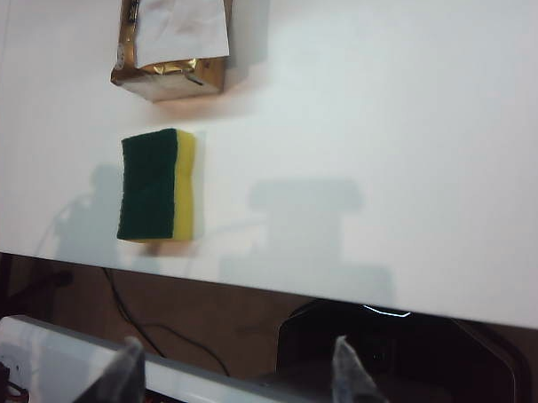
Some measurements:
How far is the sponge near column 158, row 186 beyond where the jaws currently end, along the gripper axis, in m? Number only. 0.253
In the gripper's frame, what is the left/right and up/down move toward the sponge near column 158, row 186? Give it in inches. 4.2 left, 4.4 down
